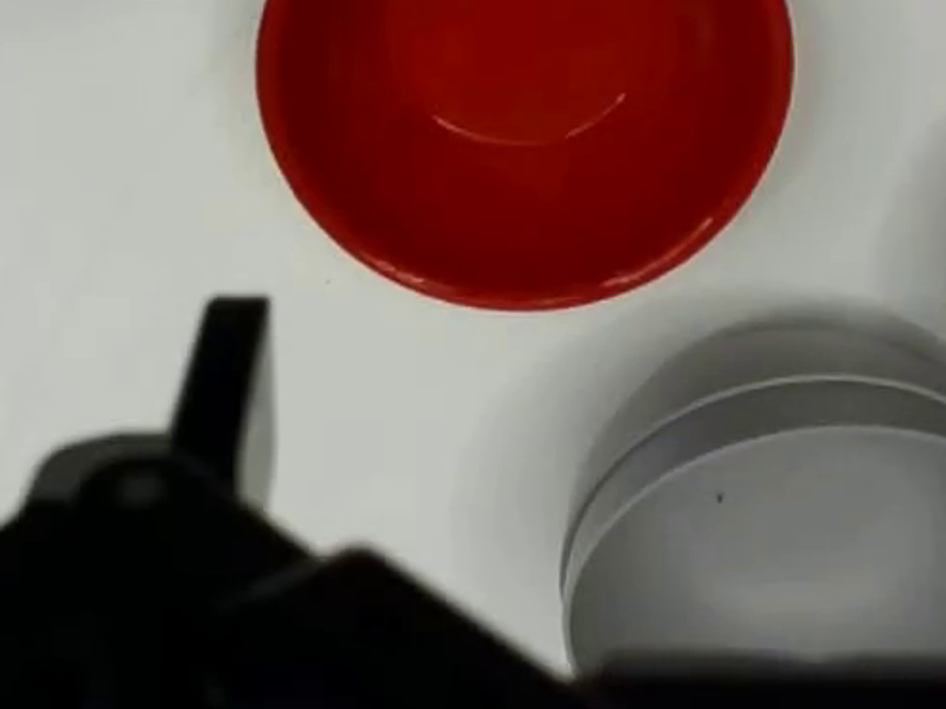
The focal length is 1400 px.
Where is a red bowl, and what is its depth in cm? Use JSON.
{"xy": [525, 31], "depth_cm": 47.8}
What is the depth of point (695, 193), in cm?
45.6
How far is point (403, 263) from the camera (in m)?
0.465
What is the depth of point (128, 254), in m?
0.532
